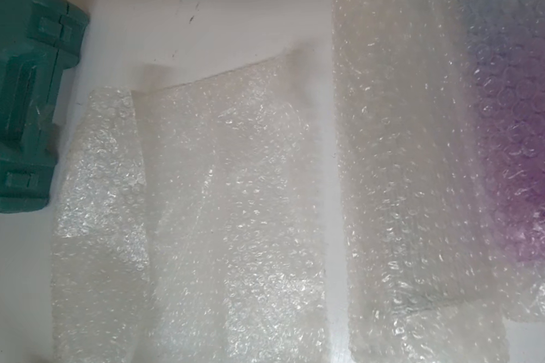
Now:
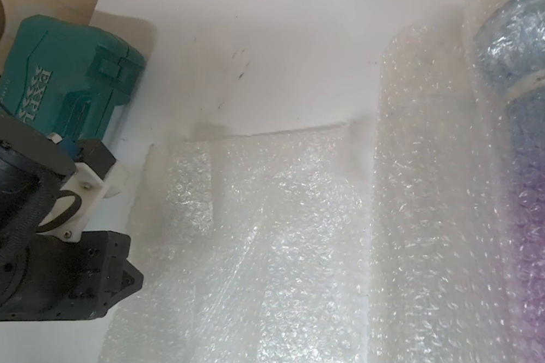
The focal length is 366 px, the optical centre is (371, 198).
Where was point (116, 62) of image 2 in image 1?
[56, 20]
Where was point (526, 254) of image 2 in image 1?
[483, 130]
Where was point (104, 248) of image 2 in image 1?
moved
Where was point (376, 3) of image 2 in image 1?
out of view
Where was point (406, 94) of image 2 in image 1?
out of view
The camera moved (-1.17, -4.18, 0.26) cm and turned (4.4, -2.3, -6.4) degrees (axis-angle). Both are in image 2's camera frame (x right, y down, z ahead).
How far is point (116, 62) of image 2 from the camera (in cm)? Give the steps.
In image 1: (56, 20)
Lens distortion: small, but non-square pixels can throw off triangulation
Depth by eye ~ 45.5 cm
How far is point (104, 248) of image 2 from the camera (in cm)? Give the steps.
In image 1: it moved, so can't triangulate
Depth by eye ~ 29.0 cm
